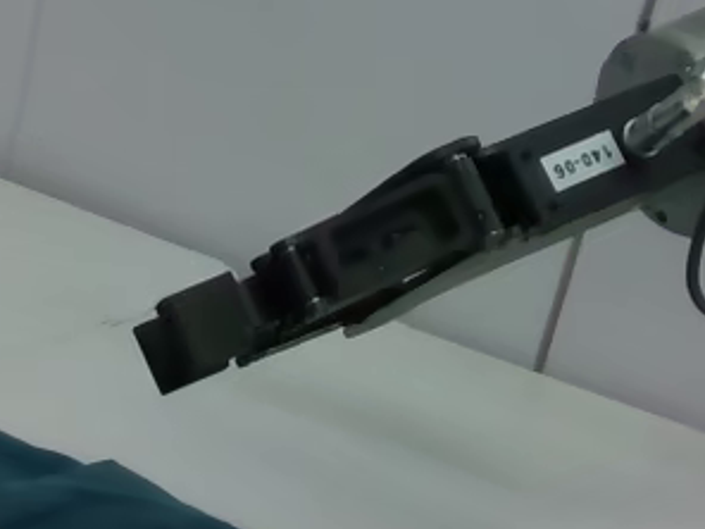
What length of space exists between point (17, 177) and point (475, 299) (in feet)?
1.06

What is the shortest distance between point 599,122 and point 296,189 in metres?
0.47

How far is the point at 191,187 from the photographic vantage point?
923 millimetres

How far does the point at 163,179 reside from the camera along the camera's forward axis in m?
0.93

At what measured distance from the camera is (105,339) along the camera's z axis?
2.325ft

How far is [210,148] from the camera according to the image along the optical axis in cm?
91.3

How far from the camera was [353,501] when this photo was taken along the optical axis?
59.9 cm

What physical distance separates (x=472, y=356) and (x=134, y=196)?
0.25 metres

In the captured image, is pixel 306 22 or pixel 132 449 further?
pixel 306 22

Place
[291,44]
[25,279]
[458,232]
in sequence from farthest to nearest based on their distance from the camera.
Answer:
1. [291,44]
2. [25,279]
3. [458,232]

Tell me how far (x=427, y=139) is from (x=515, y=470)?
0.25 meters

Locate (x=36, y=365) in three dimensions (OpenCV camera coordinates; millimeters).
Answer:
(-144, 46, 652)

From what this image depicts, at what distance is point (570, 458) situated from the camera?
721 millimetres

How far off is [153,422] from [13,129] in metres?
0.40

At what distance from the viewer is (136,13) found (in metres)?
0.92

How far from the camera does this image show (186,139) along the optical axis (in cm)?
91.9

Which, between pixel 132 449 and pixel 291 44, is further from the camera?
pixel 291 44

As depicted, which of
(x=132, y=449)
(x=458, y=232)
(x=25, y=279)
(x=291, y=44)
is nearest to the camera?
(x=458, y=232)

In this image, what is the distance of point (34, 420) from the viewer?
59.2 centimetres

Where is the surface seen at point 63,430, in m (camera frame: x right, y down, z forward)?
(-0.119, 0.068, 0.589)

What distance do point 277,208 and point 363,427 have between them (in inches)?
9.87

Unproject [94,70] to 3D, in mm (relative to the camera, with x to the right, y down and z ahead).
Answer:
(-168, -127, 934)

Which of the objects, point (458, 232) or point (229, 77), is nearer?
point (458, 232)
